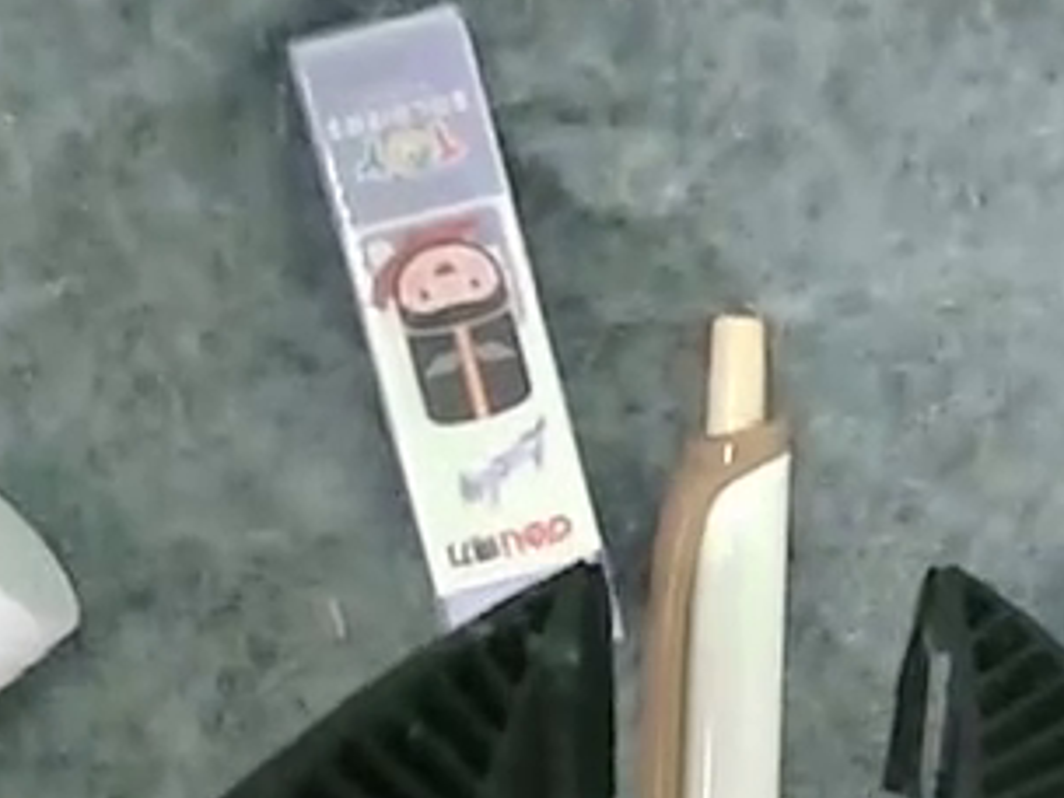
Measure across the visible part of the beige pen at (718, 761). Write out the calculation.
Real span ≈ 1.4 cm
Endpoints: (640, 759), (777, 763)
Span in pixels = sqrt((777 - 640)^2 + (763 - 759)^2) = 137 px
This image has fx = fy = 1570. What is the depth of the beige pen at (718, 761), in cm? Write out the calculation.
Depth = focal length * real span / span in pixels = 1570 * 1.4 / 137 = 16.0 cm
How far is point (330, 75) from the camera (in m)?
0.14
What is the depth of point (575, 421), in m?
0.16
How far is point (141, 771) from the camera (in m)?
0.15
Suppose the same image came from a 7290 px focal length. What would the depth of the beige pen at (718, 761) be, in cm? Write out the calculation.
Depth = focal length * real span / span in pixels = 7290 * 1.4 / 137 = 74.5 cm
